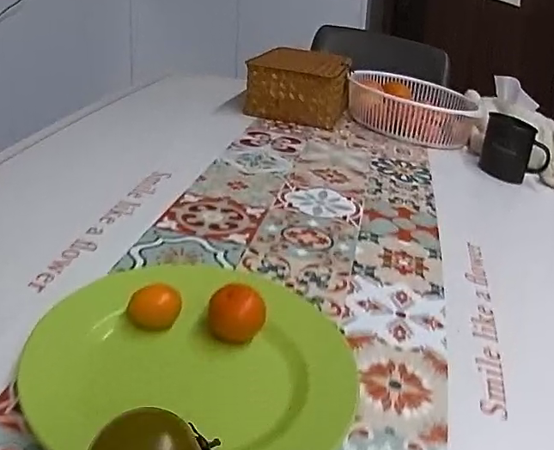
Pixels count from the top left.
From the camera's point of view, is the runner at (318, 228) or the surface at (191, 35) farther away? the surface at (191, 35)
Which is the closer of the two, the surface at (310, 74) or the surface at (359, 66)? the surface at (310, 74)
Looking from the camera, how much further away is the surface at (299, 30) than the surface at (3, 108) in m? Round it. about 0.56 m
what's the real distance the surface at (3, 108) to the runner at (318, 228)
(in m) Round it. about 1.12 m
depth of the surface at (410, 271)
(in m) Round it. about 0.51 m
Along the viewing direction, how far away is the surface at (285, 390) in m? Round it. about 0.33 m
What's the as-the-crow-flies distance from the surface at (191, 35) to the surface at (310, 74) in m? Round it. about 1.23 m
